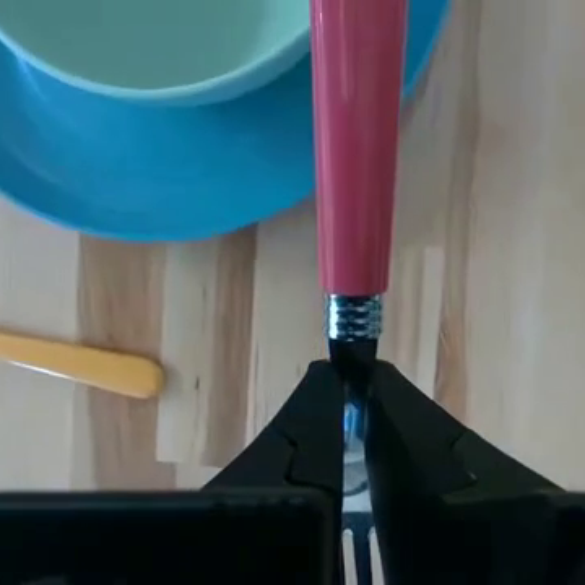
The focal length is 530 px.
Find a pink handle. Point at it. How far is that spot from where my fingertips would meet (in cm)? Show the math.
Where the fingertips would meet: pixel (361, 388), depth ~ 11.0 cm
Pink handle: pixel (358, 25), depth ~ 8.0 cm
Forward = object depth - fingertip depth = 8.0 - 11.0 = -3.0 cm
Right of the fingertips ~ -0.3 cm
Down from the fingertips ~ -6.0 cm
Total distance = sqrt(forward**2 + right**2 + down**2) = sqrt((-3.0)**2 + (-0.3)**2 + (-6.0)**2) = 6.7 cm
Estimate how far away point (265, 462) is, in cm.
6.5
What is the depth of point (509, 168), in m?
0.24
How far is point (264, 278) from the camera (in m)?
0.25
